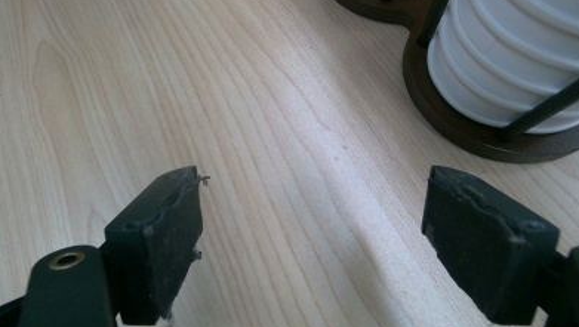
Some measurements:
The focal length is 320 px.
Which is closer to where the photo was taken from, the spot at pixel x=184, y=114 or the spot at pixel x=200, y=293?
1. the spot at pixel x=184, y=114
2. the spot at pixel x=200, y=293
=> 2. the spot at pixel x=200, y=293
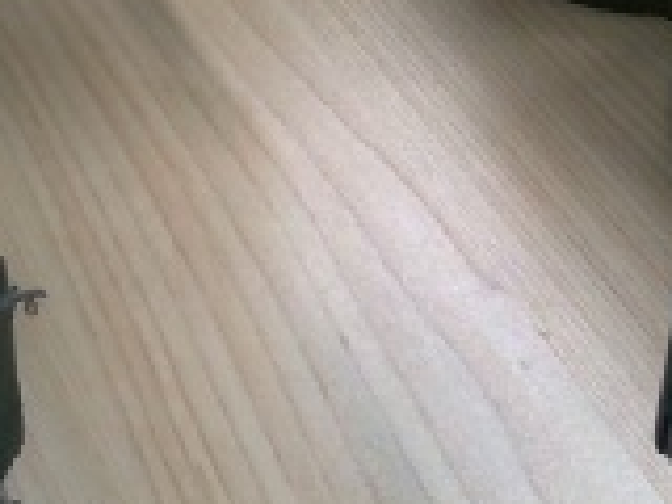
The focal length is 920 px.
Which is closer to where the photo was taken from, the spot at pixel x=207, y=359 or the spot at pixel x=23, y=18?
1. the spot at pixel x=23, y=18
2. the spot at pixel x=207, y=359
=> 2. the spot at pixel x=207, y=359
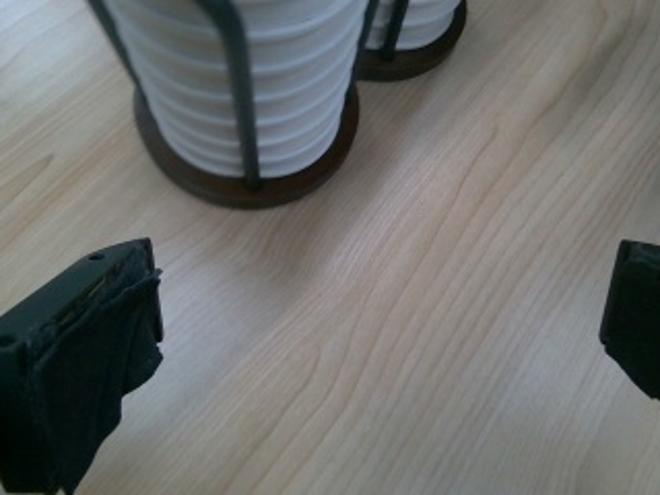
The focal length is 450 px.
Which is closer to where the photo was taken from, the spot at pixel x=648, y=380 or the spot at pixel x=421, y=407?
1. the spot at pixel x=648, y=380
2. the spot at pixel x=421, y=407
=> 1. the spot at pixel x=648, y=380
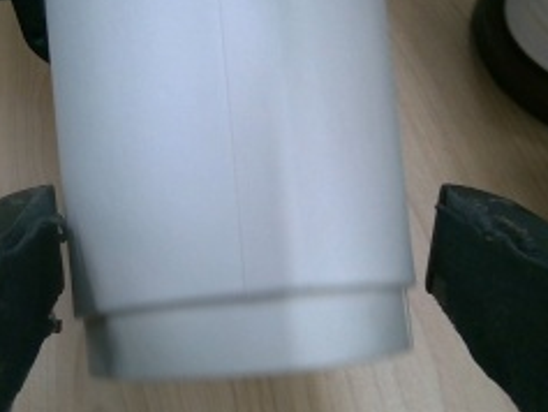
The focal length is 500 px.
Which is closer to where the photo was taken from, the spot at pixel x=267, y=410 or the spot at pixel x=232, y=251?
1. the spot at pixel x=232, y=251
2. the spot at pixel x=267, y=410
=> 1. the spot at pixel x=232, y=251
